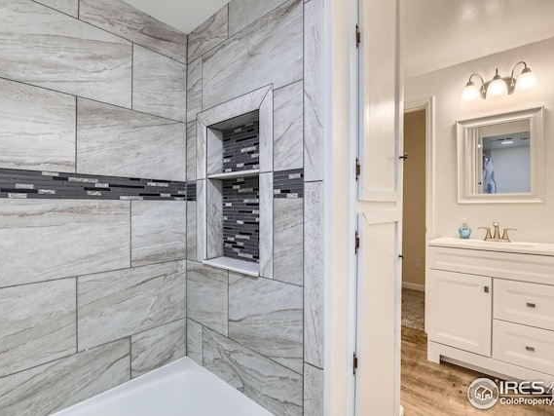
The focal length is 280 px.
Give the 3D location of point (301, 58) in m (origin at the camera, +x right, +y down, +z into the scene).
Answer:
(0.10, -0.64, 1.19)

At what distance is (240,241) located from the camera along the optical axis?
1731mm

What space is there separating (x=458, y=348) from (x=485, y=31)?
2.53 metres

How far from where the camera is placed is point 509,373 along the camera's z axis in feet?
6.69

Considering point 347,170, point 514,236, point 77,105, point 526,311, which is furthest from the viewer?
point 514,236

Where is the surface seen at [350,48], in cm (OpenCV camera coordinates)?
(31, -68, 117)

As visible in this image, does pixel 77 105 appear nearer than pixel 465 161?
Yes

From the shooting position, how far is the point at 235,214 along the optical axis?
1.75m

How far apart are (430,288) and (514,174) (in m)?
1.23

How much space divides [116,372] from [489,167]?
3242 millimetres

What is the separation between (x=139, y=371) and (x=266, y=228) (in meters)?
1.18

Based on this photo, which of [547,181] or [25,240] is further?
[547,181]

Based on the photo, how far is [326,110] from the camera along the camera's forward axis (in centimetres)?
109

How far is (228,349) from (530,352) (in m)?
2.12

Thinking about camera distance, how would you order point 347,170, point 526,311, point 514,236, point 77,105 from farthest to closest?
1. point 514,236
2. point 526,311
3. point 77,105
4. point 347,170

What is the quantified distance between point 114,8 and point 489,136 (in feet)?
9.92

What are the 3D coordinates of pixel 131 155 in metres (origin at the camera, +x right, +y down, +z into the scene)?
(-0.83, -0.30, 1.57)

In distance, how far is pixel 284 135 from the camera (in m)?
1.25

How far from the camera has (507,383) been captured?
2083 millimetres

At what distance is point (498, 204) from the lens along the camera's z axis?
2457mm

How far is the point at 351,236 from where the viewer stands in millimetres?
1187

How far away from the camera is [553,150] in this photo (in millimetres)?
2242

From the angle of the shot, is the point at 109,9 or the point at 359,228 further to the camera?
the point at 109,9
